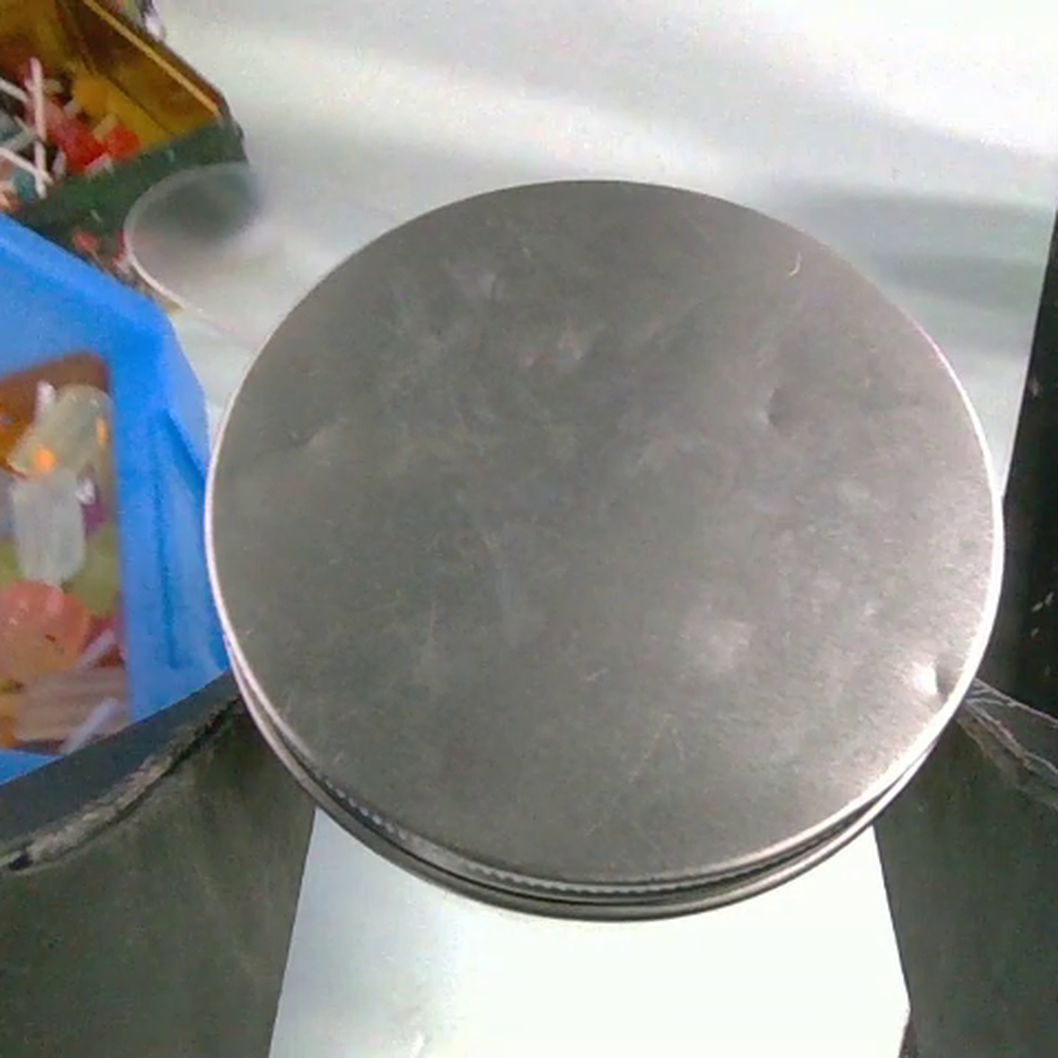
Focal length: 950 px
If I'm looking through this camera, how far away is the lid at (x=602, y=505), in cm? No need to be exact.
I'd say 10 cm.

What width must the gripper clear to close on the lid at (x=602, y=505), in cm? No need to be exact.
8 cm

